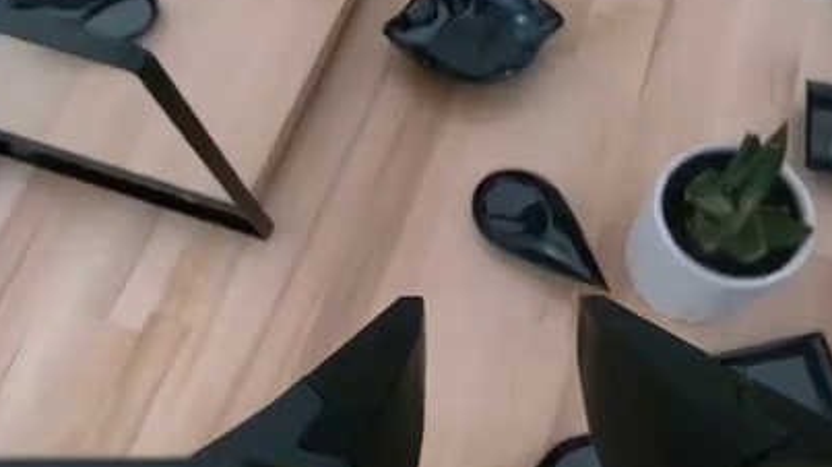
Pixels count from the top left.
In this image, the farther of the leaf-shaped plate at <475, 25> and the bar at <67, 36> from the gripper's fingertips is the leaf-shaped plate.
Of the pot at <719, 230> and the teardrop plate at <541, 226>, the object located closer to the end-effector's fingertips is the pot.
